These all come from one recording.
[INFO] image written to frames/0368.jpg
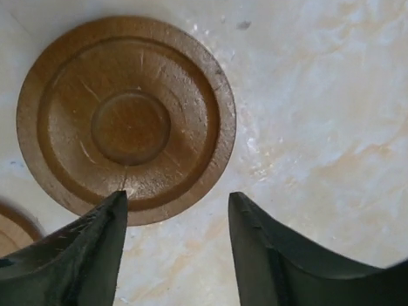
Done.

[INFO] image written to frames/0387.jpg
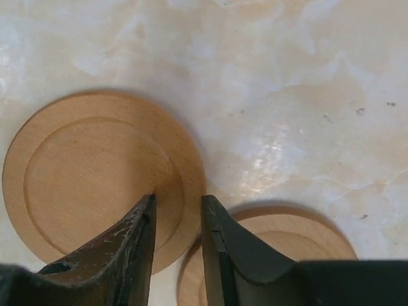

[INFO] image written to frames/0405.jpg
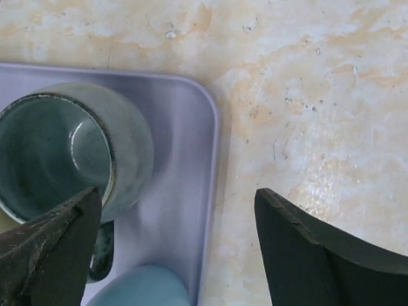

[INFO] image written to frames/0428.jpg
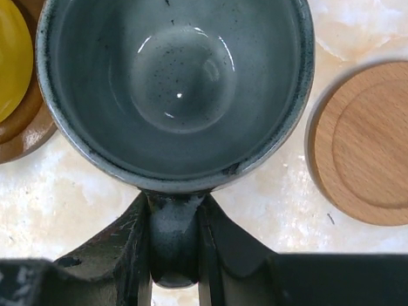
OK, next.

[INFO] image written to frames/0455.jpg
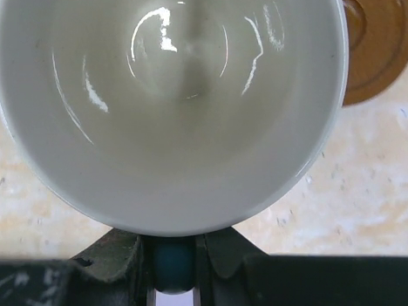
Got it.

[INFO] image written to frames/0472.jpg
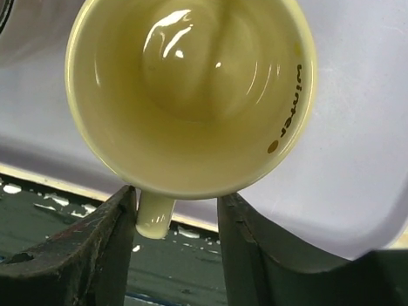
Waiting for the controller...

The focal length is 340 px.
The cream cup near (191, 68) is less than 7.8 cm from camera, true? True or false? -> false
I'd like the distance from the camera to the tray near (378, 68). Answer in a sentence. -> The range from the camera to the tray near (378, 68) is 19.8 cm.
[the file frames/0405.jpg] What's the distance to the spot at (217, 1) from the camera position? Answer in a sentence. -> Relative to the camera, the spot at (217, 1) sits at a depth of 25.5 cm.
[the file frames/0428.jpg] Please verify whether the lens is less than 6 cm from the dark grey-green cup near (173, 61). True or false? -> false
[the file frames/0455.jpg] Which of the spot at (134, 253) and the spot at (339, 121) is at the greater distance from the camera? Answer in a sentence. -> Comparing the spot at (339, 121) and the spot at (134, 253), the more distant object is the spot at (339, 121).
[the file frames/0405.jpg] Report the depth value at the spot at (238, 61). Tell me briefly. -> The spot at (238, 61) is at a depth of 25.8 cm.
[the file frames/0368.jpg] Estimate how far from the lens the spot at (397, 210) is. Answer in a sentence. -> From the lens, the spot at (397, 210) is about 23.9 cm away.
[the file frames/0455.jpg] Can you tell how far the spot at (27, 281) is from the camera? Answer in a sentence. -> The spot at (27, 281) appears at a camera distance of 3.1 cm.
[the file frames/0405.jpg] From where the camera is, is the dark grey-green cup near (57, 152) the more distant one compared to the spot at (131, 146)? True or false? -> true
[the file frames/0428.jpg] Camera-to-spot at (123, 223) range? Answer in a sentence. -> The camera sees the spot at (123, 223) at a depth of 10.2 cm.
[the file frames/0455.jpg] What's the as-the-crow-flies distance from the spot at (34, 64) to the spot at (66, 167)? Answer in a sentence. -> The spot at (34, 64) and the spot at (66, 167) sit about 3.1 cm from each other.
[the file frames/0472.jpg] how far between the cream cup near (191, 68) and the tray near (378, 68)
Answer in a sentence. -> The Euclidean distance from the cream cup near (191, 68) to the tray near (378, 68) measures 11.3 cm.
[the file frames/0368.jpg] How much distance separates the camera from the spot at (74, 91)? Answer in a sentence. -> Measured from the camera, the spot at (74, 91) is 16.1 cm away.
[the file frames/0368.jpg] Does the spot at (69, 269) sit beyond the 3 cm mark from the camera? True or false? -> true
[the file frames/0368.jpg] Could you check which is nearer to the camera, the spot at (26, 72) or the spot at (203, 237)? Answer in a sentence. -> Between the spot at (26, 72) and the spot at (203, 237), the one that comes first in depth is the spot at (26, 72).
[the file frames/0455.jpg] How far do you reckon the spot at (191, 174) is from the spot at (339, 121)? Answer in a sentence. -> Measured in 3D, the distance from the spot at (191, 174) to the spot at (339, 121) is 17.2 cm.
